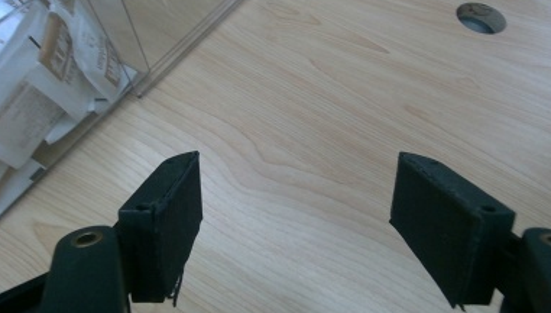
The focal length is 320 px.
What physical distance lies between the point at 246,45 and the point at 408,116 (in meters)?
0.157

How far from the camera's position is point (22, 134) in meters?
0.190

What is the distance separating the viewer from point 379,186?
0.748ft

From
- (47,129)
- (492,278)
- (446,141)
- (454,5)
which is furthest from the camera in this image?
(454,5)

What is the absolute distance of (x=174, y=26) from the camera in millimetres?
299

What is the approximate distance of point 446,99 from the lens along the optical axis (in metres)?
0.270

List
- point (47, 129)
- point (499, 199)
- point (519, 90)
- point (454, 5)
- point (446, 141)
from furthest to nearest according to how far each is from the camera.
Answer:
1. point (454, 5)
2. point (519, 90)
3. point (446, 141)
4. point (499, 199)
5. point (47, 129)

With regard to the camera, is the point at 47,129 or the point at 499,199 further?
the point at 499,199

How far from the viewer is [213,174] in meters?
0.227

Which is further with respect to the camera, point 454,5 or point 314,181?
point 454,5

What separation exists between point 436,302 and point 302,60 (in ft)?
0.695

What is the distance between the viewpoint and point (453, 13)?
32.6cm

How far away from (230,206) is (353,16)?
231 mm

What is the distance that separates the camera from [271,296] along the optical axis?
0.191 meters

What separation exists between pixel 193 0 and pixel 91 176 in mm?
205

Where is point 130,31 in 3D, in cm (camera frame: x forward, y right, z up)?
(21.9, -10.3, 8.9)

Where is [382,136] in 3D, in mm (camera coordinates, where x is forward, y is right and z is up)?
(249, 84, 15)

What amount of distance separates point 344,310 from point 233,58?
0.218 metres

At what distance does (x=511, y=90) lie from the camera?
0.912ft

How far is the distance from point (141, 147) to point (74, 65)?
70mm

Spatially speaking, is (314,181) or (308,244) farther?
(314,181)

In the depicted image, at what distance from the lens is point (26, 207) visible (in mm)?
209

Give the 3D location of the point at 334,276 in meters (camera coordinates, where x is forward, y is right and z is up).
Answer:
(0.198, 0.037, -0.074)
